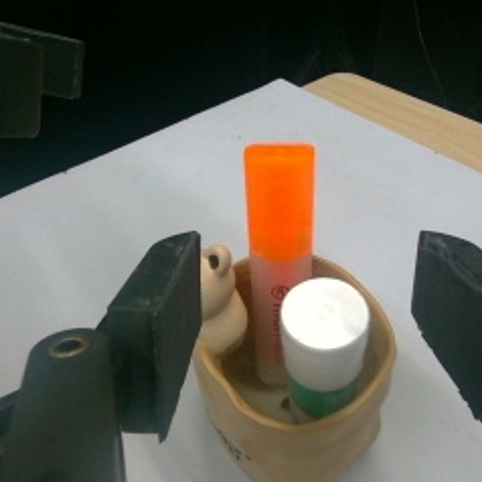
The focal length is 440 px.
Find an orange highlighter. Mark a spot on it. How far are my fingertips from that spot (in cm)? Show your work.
Where the fingertips would meet: pixel (303, 264), depth ~ 11.2 cm
Orange highlighter: pixel (280, 163), depth ~ 14.0 cm
Forward = object depth - fingertip depth = 14.0 - 11.2 = 2.8 cm
Right of the fingertips ~ -0.5 cm
Down from the fingertips ~ -3.0 cm
Distance = sqrt(forward**2 + right**2 + down**2) = sqrt(2.8**2 + (-0.5)**2 + (-3.0)**2) = 4.1 cm
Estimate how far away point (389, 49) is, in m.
1.369
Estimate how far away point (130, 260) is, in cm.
29.3
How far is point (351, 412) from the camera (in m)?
0.132
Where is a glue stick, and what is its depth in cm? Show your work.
Location: (325, 308)
Opposite edges: (284, 349), (363, 349)
Apparent size = 363 - 284 = 79 px
Actual size ~ 2.2 cm
Distance = focal length * actual size / apparent size = 440 * 2.2 / 79 = 12.3 cm
